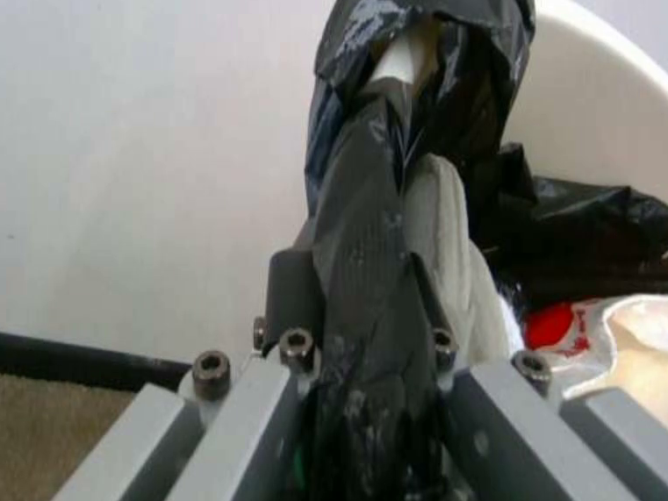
Q: Could you tell me how far apart point (524,431) and point (656,47) really are?
A: 0.351 meters
Q: Let me know whether point (84,267) is farther from the camera than 0.7 meters. Write 1 for yes and 0 for no.
A: 0
Q: Distance of point (352,404) from the lens?
A: 0.088 meters
